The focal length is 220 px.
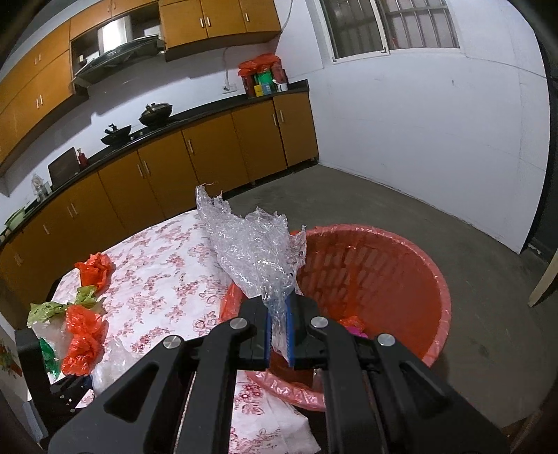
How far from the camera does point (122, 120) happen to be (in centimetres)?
149.6

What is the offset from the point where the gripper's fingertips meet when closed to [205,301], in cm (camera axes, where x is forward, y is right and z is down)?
(14.5, -10.2, 6.6)

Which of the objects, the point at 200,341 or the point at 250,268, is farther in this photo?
the point at 250,268

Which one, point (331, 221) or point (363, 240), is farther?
point (331, 221)

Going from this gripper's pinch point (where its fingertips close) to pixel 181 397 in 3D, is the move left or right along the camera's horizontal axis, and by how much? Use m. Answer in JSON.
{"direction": "left", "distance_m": 0.032}

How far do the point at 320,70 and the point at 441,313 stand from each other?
6.251 ft

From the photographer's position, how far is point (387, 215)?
3.872 ft

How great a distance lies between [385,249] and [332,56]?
176.6 cm

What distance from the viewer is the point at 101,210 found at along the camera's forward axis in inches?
51.51

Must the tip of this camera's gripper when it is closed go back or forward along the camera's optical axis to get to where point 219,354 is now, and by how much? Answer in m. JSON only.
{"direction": "back", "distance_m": 0.070}

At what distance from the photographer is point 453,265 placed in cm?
73.6

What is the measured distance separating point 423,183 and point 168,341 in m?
1.490

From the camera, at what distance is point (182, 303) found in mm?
276

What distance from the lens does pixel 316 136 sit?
6.365ft

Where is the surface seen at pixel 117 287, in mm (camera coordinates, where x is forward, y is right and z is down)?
(332, -325, 121)

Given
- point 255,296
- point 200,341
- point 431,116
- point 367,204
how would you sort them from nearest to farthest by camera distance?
point 200,341
point 255,296
point 431,116
point 367,204

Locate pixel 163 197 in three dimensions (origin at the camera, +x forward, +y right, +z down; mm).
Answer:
(1546, -924, -237)

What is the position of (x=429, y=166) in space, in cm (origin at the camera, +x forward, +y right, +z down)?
(104.2, 92.6, -37.3)

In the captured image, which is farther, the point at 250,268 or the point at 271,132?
the point at 271,132

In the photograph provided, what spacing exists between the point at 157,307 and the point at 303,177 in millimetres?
1774

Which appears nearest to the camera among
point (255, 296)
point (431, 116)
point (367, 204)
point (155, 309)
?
point (255, 296)

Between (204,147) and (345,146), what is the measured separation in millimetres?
1151

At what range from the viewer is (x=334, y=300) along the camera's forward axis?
410 millimetres

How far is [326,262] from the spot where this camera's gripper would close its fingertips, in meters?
0.260

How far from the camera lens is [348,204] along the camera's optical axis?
138.6 cm

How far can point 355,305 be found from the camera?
15.89 inches

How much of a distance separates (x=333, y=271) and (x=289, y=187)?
4.768 ft
